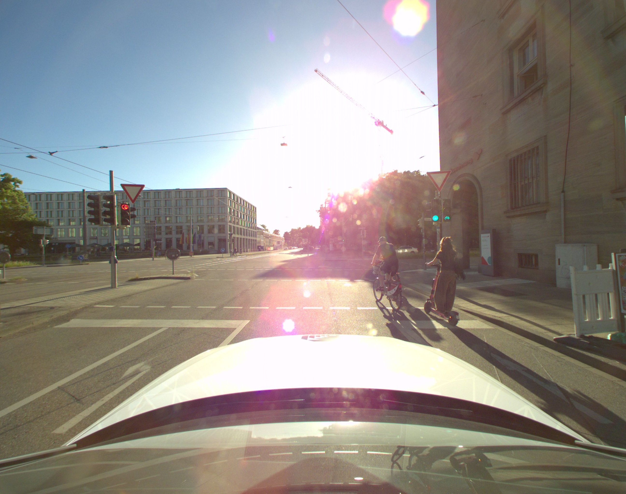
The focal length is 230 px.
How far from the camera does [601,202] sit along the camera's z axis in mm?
6180

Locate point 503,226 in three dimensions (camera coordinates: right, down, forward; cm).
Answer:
(754, -76, 949)

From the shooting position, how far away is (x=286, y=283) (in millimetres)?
10186

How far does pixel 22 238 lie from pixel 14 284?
42.5 metres

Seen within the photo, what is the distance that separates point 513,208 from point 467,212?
4669 millimetres

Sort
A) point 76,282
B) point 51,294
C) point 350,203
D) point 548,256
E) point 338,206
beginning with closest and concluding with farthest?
1. point 548,256
2. point 51,294
3. point 76,282
4. point 338,206
5. point 350,203

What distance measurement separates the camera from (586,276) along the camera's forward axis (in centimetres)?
348

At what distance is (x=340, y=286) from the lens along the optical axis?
30.9ft

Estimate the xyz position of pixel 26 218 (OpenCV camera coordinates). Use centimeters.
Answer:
(-4700, -428, 3782)

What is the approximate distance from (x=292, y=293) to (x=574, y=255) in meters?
8.25

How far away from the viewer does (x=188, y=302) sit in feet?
21.7

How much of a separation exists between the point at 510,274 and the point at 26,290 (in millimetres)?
19425

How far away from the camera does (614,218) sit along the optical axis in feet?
19.3

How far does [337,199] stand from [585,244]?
144ft

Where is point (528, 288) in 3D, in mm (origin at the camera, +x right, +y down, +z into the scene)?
(6460, 1286, 7186)

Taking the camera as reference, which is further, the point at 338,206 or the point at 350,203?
the point at 350,203

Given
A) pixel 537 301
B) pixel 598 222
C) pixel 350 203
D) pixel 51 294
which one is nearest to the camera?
pixel 537 301

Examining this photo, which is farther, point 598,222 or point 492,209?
point 492,209

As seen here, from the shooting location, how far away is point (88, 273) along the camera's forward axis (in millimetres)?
15846

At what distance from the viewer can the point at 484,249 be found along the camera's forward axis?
397 inches

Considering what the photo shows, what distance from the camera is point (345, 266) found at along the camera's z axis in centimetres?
1803

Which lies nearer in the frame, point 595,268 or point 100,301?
point 595,268

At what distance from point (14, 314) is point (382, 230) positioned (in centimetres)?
4299
